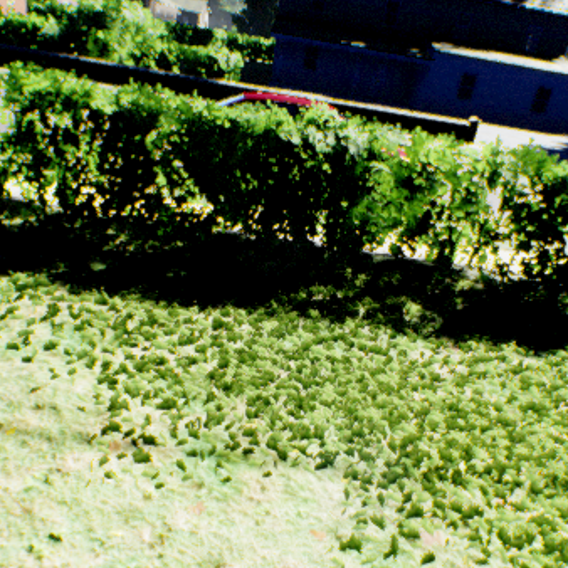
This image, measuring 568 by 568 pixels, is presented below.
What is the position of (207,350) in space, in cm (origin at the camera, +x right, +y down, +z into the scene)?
(-68, 63, 483)

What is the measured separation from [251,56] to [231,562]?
220 ft

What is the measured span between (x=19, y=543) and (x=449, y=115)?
37650 millimetres

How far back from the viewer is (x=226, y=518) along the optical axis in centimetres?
314

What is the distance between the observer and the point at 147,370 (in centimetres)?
446

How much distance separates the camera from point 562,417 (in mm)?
4507

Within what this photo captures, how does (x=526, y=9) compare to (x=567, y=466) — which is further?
(x=526, y=9)

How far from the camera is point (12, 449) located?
348 centimetres

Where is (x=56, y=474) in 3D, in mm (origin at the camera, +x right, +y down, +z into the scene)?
(-1421, 1213, 3319)

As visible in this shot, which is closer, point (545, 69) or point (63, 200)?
point (63, 200)

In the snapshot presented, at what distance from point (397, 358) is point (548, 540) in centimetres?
224

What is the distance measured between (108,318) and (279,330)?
1.62m

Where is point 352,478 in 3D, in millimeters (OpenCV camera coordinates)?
(477, 1361, 3574)

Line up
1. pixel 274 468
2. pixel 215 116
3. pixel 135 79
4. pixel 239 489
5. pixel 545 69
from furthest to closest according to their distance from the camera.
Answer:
1. pixel 545 69
2. pixel 135 79
3. pixel 215 116
4. pixel 274 468
5. pixel 239 489

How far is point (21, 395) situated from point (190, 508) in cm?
169

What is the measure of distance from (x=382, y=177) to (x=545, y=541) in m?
5.28

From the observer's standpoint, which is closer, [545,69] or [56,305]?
[56,305]

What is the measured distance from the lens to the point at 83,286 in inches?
229

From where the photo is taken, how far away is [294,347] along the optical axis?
5.10 metres

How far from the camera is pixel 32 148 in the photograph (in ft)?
21.7

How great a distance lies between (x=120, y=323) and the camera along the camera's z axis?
5046 mm

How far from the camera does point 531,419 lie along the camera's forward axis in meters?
4.44

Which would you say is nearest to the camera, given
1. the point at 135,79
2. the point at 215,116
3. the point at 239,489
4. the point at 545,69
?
the point at 239,489
